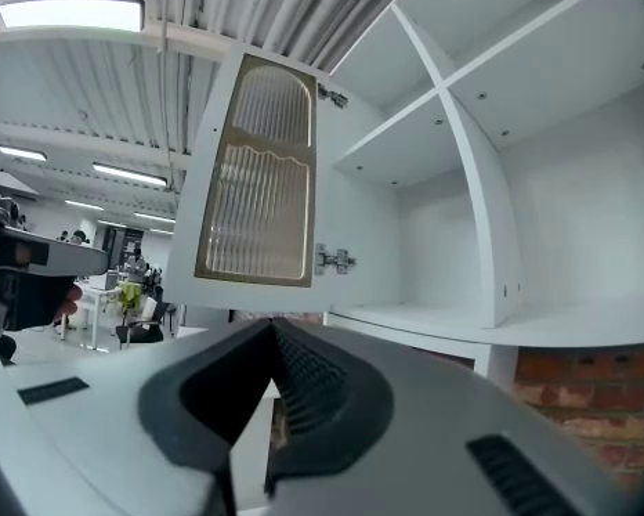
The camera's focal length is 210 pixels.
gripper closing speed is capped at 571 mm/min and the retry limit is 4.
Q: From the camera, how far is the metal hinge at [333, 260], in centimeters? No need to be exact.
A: 43 cm
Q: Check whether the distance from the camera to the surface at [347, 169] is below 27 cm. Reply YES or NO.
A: NO
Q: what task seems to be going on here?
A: it looks like the gripper is being used to open or close a cabinet door.
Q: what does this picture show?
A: a gripper's view looking up at a white wall cabinet with its ribbed-glass door open, inside a big room with desks and a corrugated ceiling.
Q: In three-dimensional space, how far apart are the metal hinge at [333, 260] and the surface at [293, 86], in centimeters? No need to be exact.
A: 44 cm
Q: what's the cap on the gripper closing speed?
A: it's capped at 571 mm/min.
